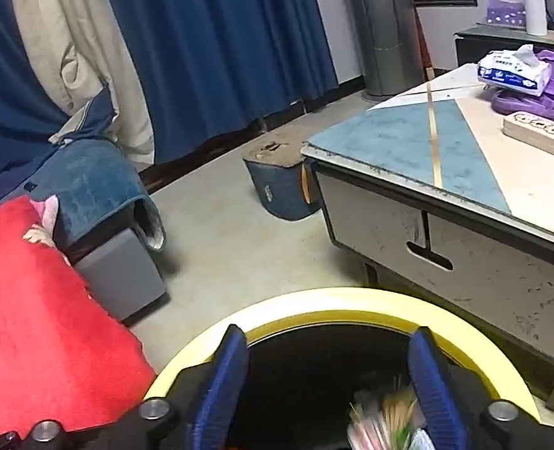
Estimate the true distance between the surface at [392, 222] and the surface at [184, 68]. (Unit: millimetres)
Roughly 1535 millimetres in a straight line.

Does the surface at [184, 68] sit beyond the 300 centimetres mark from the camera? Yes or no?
No

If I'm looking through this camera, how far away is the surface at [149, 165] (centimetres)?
195.1 centimetres.

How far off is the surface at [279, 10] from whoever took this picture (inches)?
Estimated at 74.8 inches.

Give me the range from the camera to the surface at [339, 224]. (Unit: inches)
Roughly 34.3 inches from the viewpoint.

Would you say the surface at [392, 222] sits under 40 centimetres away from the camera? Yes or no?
No

